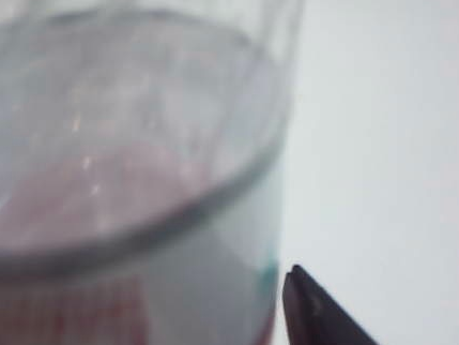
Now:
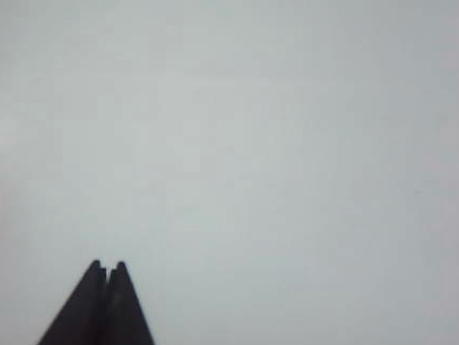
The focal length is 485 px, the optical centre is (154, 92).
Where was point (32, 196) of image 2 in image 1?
out of view
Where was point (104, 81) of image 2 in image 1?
out of view
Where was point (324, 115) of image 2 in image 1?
out of view
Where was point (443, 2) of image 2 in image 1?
out of view
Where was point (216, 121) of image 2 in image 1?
out of view
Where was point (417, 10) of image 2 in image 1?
out of view
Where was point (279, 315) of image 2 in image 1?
out of view
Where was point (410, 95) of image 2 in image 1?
out of view
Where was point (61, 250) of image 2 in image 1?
out of view
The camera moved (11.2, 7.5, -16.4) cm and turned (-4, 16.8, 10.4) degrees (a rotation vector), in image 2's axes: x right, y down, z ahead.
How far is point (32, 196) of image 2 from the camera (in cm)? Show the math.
In image 1: out of view, so can't triangulate
Depth ~ 26.0 cm
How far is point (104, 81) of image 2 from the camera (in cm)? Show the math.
In image 1: out of view, so can't triangulate
Depth ~ 33.6 cm
